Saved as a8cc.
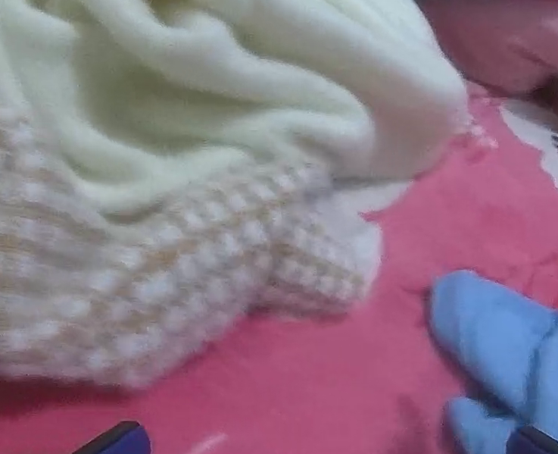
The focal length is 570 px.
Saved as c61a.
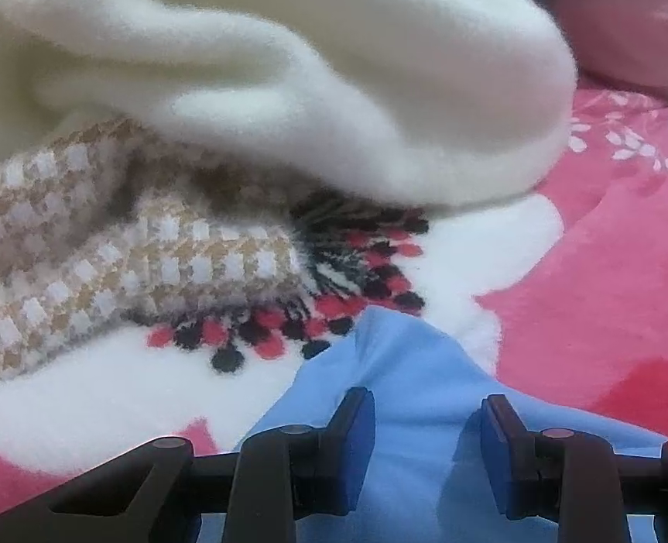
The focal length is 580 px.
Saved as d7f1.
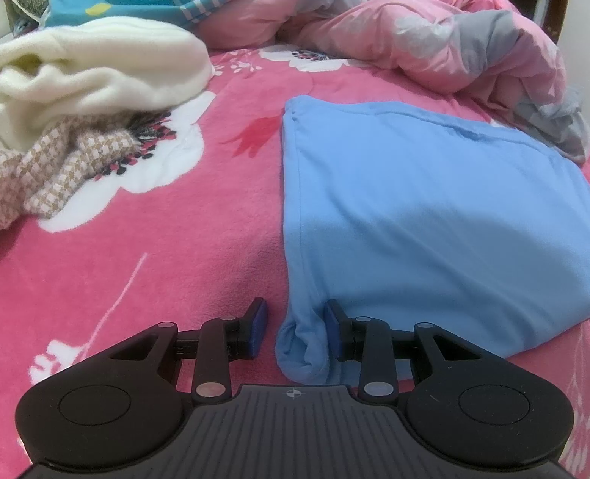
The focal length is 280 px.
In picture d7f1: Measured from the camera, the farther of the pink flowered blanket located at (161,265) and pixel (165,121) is pixel (165,121).
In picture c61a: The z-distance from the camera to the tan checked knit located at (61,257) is 7.2 inches.
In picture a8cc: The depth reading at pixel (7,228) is 6.1 inches.
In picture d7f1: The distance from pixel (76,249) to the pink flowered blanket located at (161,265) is 3.1 inches.
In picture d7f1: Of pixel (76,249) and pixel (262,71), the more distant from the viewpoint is pixel (262,71).
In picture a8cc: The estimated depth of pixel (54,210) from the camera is 6.6 inches.
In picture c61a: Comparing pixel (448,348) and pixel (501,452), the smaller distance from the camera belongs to pixel (501,452).
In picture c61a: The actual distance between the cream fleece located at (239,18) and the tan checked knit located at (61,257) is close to 3.9 inches.
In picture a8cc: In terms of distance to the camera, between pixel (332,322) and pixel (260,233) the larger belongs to pixel (332,322).
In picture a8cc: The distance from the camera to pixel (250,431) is 7.9 inches.
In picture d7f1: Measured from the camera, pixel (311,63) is 16.4 inches away.
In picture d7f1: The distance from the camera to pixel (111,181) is 8.5 inches.
